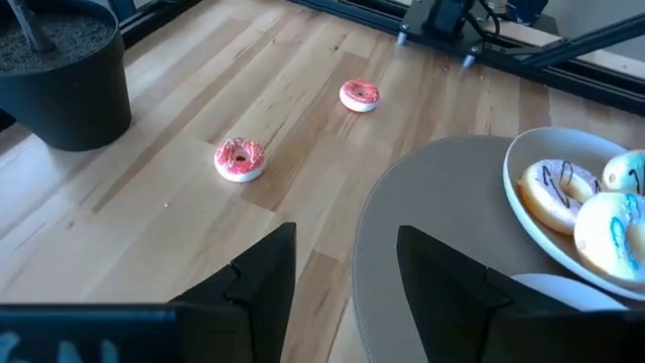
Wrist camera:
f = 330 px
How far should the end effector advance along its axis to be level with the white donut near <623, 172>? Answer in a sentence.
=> Along the gripper's pointing direction, the white donut near <623, 172> lies ahead of the fingertips by 8.3 inches.
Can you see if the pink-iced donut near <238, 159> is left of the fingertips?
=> Yes
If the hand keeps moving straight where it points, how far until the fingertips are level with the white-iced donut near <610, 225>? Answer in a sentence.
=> Depth-wise, along the approach, the white-iced donut near <610, 225> lies in front of the fingers by 5.9 inches.
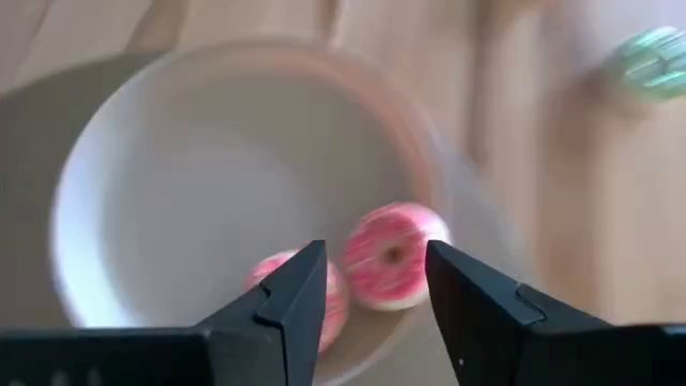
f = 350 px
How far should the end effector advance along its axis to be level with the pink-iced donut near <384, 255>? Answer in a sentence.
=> Along the gripper's pointing direction, the pink-iced donut near <384, 255> lies ahead of the fingertips by 1.8 inches.
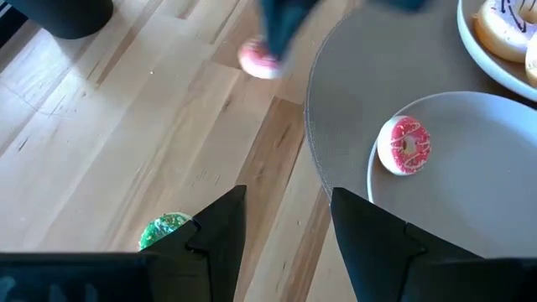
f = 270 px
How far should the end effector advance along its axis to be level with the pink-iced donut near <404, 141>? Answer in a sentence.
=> Along the gripper's pointing direction, the pink-iced donut near <404, 141> lies ahead of the fingertips by 4.8 inches.
